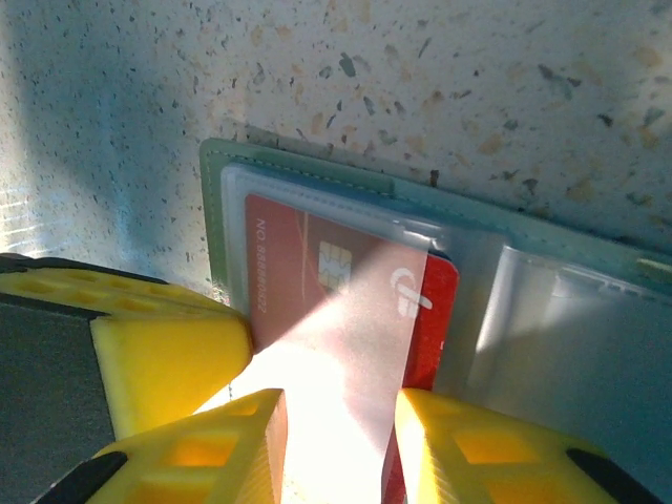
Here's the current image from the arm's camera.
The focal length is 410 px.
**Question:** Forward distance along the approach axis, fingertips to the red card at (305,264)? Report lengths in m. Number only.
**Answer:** 0.022

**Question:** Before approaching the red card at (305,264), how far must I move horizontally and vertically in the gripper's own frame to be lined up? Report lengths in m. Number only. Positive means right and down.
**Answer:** -0.009, -0.026

